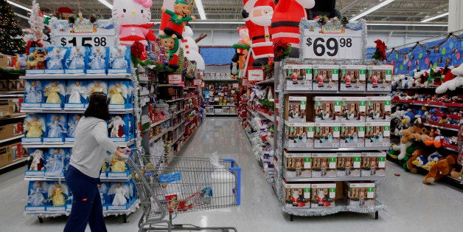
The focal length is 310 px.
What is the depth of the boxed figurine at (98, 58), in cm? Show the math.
Endpoints: (97, 46), (97, 74)
True span ~ 32.8 cm
Apparent span = 74 - 46 = 28 px
Distance = focal length * true span / apparent span = 310 * 32.8 / 28 = 363.1 cm
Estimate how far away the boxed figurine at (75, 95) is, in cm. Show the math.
Endpoints: (76, 80), (76, 109)
True span ~ 34.8 cm
Apparent span = 109 - 80 = 29 px
Distance = focal length * true span / apparent span = 310 * 34.8 / 29 = 372.0 cm
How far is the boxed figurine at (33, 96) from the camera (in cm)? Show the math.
Endpoints: (32, 79), (32, 109)
True span ~ 34.8 cm
Apparent span = 109 - 79 = 30 px
Distance = focal length * true span / apparent span = 310 * 34.8 / 30 = 359.6 cm
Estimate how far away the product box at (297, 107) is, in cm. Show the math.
Endpoints: (296, 95), (296, 122)
True span ~ 31.2 cm
Apparent span = 122 - 95 = 27 px
Distance = focal length * true span / apparent span = 310 * 31.2 / 27 = 358.2 cm
